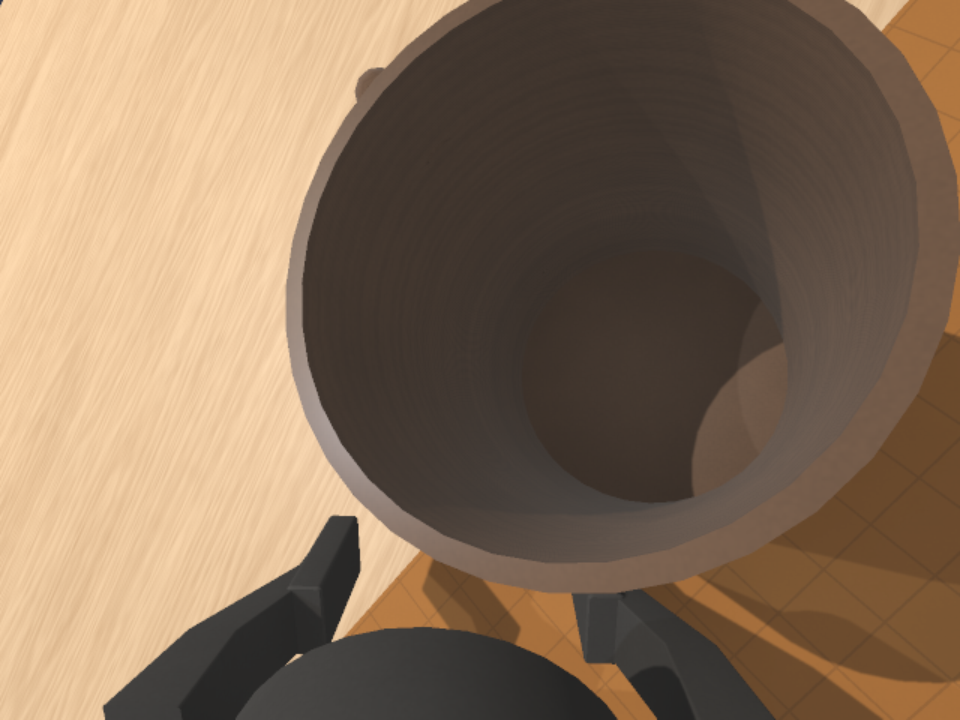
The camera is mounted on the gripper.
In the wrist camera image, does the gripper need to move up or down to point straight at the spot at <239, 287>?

Up.

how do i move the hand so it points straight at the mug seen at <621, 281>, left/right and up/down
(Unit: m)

Right 0.046 m, up 0.071 m.

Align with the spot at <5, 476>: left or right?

Left.

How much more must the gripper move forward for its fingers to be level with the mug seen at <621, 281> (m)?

0.030 m.

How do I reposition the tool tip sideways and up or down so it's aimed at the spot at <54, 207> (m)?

Left 0.245 m, up 0.098 m.

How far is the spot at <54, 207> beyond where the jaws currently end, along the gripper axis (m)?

0.174 m.

